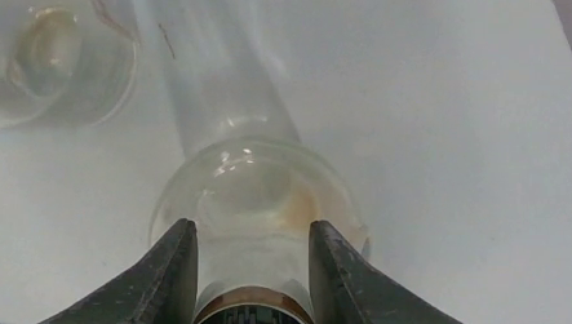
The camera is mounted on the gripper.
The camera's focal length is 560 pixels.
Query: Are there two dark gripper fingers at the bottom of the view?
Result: Yes, two dark fingers reach in from the bottom.
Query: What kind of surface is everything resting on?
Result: a smooth, pale whitish surface
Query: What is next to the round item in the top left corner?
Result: a long, tube-like clear object
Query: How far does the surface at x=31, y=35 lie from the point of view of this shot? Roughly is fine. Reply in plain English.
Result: The surface at x=31, y=35 is at a depth of 222 millimeters.
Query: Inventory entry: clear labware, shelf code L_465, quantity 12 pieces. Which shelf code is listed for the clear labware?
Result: The shelf code listed is L_465.
